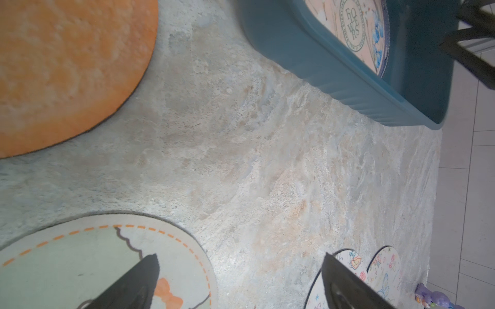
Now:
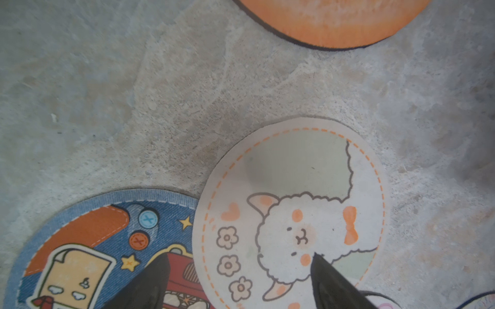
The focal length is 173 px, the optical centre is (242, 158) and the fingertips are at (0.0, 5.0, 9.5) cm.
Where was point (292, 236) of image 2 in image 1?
out of view
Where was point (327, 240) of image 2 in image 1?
out of view
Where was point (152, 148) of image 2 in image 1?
out of view
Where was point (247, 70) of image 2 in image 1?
out of view
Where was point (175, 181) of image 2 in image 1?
out of view
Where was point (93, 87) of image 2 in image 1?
out of view
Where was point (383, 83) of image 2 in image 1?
[137, 154]
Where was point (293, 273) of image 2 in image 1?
out of view
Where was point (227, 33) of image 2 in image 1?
out of view
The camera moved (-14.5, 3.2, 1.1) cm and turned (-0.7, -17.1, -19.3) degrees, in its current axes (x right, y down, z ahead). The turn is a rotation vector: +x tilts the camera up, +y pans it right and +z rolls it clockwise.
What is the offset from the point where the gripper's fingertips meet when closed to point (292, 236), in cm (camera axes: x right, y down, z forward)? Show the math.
In image 1: out of view, so can't triangulate
Depth ≈ 14.6 cm
Right of the camera ≈ 4.2 cm
Down from the camera ≈ 6.2 cm
Offset = (right, down, depth) - fingertips = (4.2, 6.2, 14.6) - (0.0, 5.0, 9.5) = (4.2, 1.2, 5.1) cm
Is that point where the fingertips would close? no
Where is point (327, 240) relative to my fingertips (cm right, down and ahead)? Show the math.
In image 1: out of view, so can't triangulate
Depth ≈ 15.3 cm
Right of the camera ≈ 7.5 cm
Down from the camera ≈ 6.8 cm
Offset = (right, down, depth) - fingertips = (7.5, 6.8, 15.3) - (0.0, 5.0, 9.5) = (7.5, 1.8, 5.8) cm
Is that point where the fingertips would close? no
